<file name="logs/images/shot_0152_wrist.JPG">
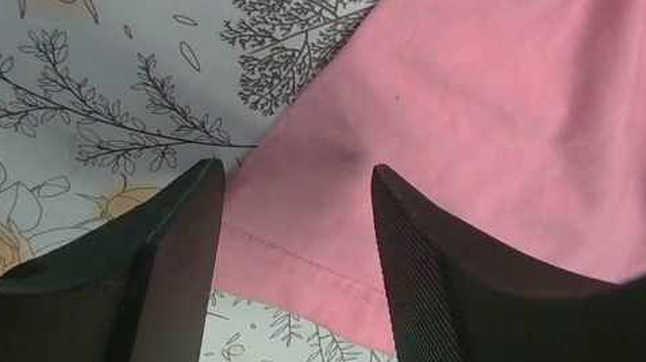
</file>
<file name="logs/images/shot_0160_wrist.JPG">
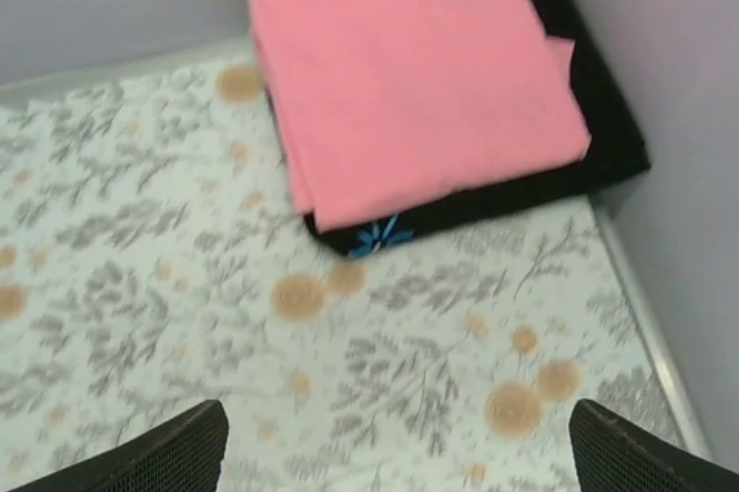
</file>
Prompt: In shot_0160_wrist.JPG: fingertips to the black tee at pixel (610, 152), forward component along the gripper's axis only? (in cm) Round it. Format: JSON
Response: {"estimate_cm": 32}

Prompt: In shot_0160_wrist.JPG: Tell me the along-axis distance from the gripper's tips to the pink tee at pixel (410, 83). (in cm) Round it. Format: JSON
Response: {"estimate_cm": 36}

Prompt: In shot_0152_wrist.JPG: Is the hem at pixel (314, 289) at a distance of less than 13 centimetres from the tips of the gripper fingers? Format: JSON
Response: {"estimate": true}

